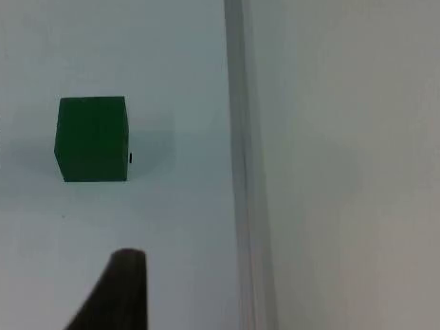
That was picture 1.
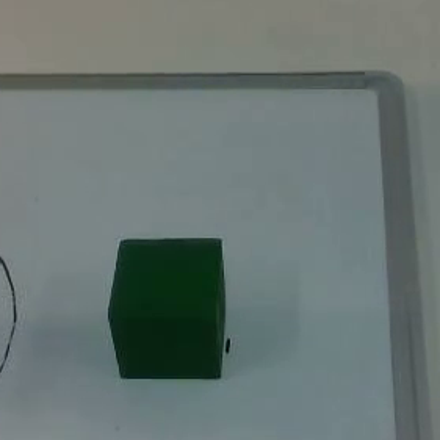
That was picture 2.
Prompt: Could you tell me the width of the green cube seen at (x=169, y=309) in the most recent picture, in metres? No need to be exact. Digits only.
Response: 0.05

